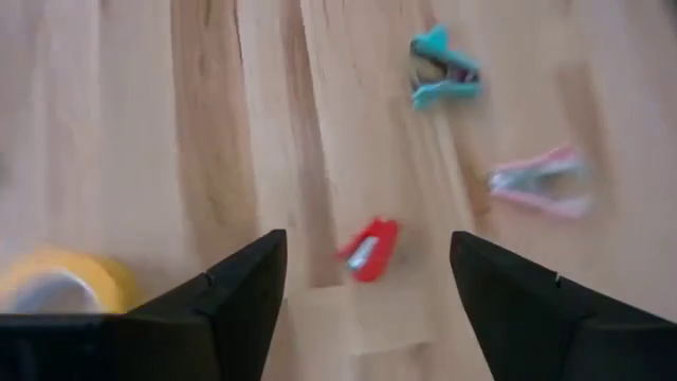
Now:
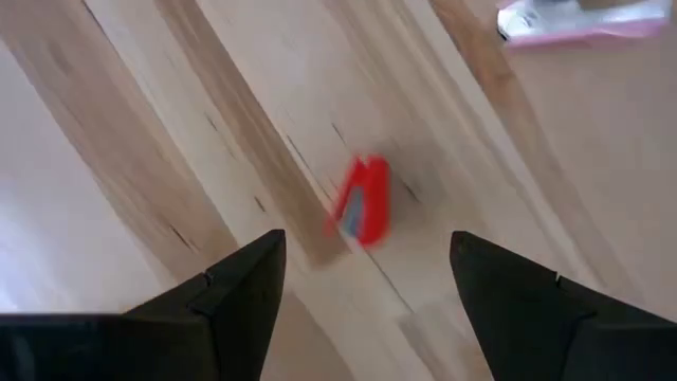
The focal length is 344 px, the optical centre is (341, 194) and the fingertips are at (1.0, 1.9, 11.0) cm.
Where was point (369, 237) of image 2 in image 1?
[365, 277]
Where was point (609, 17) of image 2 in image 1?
[554, 204]
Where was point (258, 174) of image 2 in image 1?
[301, 201]
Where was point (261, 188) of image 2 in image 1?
[298, 211]
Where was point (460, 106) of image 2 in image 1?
[453, 216]
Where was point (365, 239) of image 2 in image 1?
[361, 278]
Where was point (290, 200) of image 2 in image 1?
[314, 229]
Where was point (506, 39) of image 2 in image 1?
[490, 191]
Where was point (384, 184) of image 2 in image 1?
[391, 242]
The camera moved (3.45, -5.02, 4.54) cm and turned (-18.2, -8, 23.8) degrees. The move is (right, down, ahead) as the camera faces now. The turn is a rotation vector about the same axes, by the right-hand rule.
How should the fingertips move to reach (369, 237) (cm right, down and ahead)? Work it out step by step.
In image 1: (365, 277)
Lens distortion: small
With the camera's turn undone = (365, 277) rotated by (18.2, 8, -23.8) degrees = (421, 143)
Disparity in y = 143 - 237 = -94 px
Pixels from centre = 143 - 194 = -51 px
Depth = (focal length · move down - pixels from centre · move ahead) / disparity = (344 · (-5.02) - (-51) · 4.54) / (-94) = (-1726.88 - (-231.54)) / (-94) = -1495.34 / (-94) = 15.9 cm
Right of the camera = (x - centre x) · depth / focal length = (369 - 341) · 15.9 / 344 = 1.3 cm
Down from the camera = (y - centre y) · depth / focal length = (237 - 194) · 15.9 / 344 = 2.0 cm
From the fingertips = (right, down, depth) - fingertips = (1.3, 2.0, 15.9) - (1.0, 1.9, 11.0) = (0.3, 0.1, 4.9) cm
Between the fingers? no
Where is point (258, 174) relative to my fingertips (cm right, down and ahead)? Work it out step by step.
In image 1: (301, 201)
Lens distortion: small
With the camera's turn undone = (301, 201) rotated by (18.2, 8, -23.8) degrees = (331, 98)
Disparity in y = 98 - 174 = -76 px
Pixels from centre = 98 - 194 = -96 px
Depth = (focal length · move down - pixels from centre · move ahead) / disparity = (344 · (-5.02) - (-96) · 4.54) / (-76) = (-1726.88 - (-435.84)) / (-76) = -1291.04 / (-76) = 17.0 cm
Right of the camera = (x - centre x) · depth / focal length = (258 - 341) · 17.0 / 344 = -4.1 cm
Down from the camera = (y - centre y) · depth / focal length = (174 - 194) · 17.0 / 344 = -1.0 cm
From the fingertips = (right, down, depth) - fingertips = (-4.1, -1.0, 17.0) - (1.0, 1.9, 11.0) = (-5.1, -2.9, 6.0) cm
Between the fingers? no
